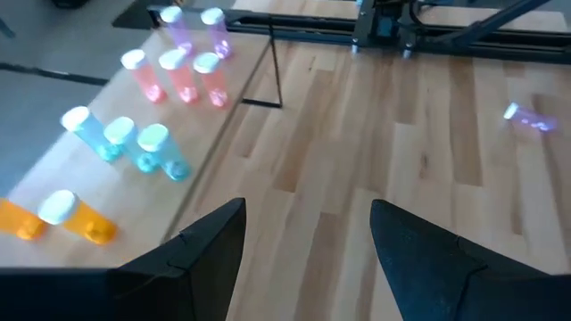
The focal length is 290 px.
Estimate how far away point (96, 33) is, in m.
2.446
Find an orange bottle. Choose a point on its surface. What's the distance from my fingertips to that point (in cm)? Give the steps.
Where the fingertips would meet: at (314, 213), depth ≈ 11.0 cm
Orange bottle: at (64, 210), depth ≈ 21.8 cm
Forward = object depth - fingertip depth = 21.8 - 11.0 = 10.8 cm
Right of the fingertips ≈ -18.0 cm
Down from the fingertips ≈ 1.8 cm
Straight-line distance = sqrt(forward^2 + right^2 + down^2) = sqrt(10.8^2 + (-18.0)^2 + 1.8^2) = 21.1 cm
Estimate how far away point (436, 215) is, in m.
0.400
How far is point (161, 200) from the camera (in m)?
0.285
